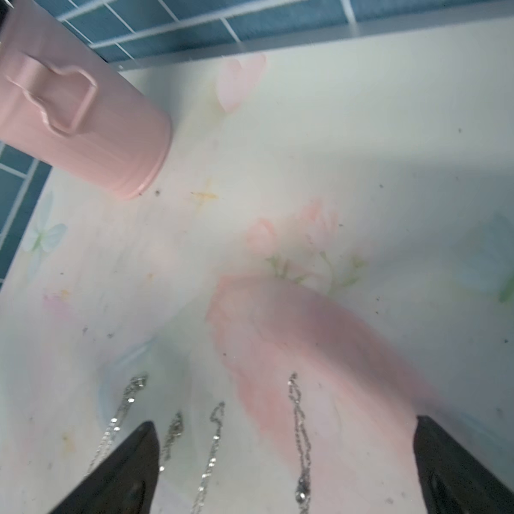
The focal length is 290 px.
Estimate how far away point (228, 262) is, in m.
0.192
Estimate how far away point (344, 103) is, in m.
0.176
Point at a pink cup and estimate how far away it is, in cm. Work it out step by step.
Pixel: (49, 100)
Endpoints: (46, 162), (101, 58)
Size in pixels = sqrt((101 - 46)^2 + (162 - 58)^2) = 118 px
True size ≈ 8.3 cm
Depth = focal length * true size / size in pixels = 290 * 8.3 / 118 = 20.4 cm
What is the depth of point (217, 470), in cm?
15.9
